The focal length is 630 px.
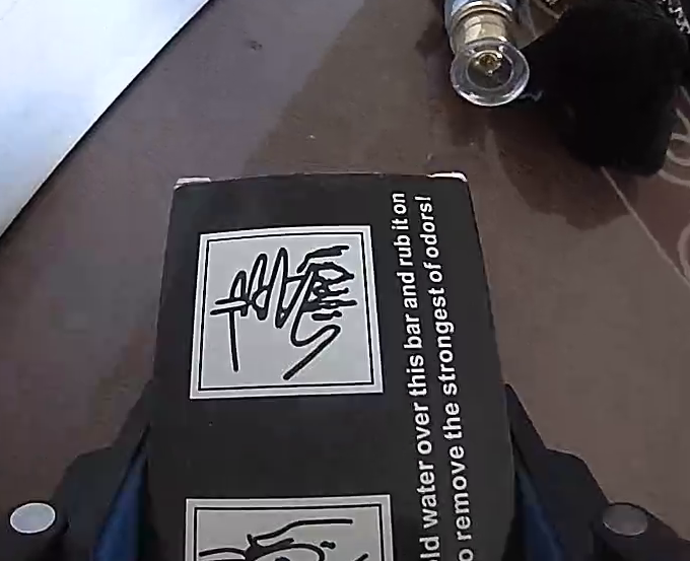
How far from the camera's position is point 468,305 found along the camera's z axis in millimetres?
104

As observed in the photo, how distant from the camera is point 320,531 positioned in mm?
88

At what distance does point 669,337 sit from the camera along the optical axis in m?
0.14

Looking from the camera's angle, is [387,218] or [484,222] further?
[484,222]

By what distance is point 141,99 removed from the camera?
6.56 inches

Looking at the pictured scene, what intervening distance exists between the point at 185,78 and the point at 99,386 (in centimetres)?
9.3

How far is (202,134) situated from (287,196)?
0.202 feet

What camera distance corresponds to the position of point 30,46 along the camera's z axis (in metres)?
0.12

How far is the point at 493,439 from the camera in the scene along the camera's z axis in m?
0.09

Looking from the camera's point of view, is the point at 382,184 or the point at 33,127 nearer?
the point at 382,184

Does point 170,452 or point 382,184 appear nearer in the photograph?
point 170,452

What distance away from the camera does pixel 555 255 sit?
0.500ft

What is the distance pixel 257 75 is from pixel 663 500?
0.513 feet

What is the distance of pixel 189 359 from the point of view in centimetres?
9.9

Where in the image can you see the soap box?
[330,447]

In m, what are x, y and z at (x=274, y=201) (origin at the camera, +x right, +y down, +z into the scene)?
(-0.013, -0.014, 0.112)

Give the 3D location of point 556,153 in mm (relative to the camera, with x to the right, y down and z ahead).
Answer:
(61, -35, 169)

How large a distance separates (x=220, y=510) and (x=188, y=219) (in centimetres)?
5.2
